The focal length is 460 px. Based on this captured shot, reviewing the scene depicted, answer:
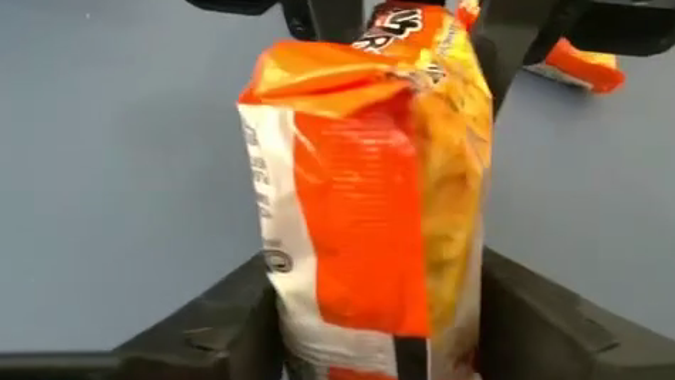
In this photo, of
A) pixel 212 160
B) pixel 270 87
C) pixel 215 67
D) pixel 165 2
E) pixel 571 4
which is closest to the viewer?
pixel 270 87

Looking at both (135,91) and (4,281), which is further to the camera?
(135,91)

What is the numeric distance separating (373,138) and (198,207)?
6.07 inches

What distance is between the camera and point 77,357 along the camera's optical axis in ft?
0.12

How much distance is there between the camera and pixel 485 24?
0.13m

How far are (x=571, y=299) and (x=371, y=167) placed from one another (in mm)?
40

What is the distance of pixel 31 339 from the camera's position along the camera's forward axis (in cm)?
16.0

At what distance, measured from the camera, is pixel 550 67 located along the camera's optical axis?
0.969ft

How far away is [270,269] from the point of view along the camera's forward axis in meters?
0.08

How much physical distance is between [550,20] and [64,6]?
10.62 inches

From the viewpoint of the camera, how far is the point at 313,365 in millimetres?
83

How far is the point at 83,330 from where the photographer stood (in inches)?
6.46

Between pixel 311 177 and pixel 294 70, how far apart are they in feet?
0.05

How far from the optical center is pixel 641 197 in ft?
0.84

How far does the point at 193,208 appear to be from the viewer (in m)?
0.20

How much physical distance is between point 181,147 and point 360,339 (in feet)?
0.56

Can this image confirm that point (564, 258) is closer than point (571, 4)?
No

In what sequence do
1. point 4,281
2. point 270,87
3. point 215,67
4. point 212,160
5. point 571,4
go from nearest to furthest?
point 270,87, point 571,4, point 4,281, point 212,160, point 215,67

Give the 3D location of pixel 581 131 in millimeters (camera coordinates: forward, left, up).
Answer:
(282, -150, 36)

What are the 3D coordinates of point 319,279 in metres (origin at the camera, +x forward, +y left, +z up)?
(0.075, 0.003, -0.015)

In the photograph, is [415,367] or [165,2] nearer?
[415,367]

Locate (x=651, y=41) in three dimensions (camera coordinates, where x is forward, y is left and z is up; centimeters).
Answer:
(16.8, -11.6, 5.5)
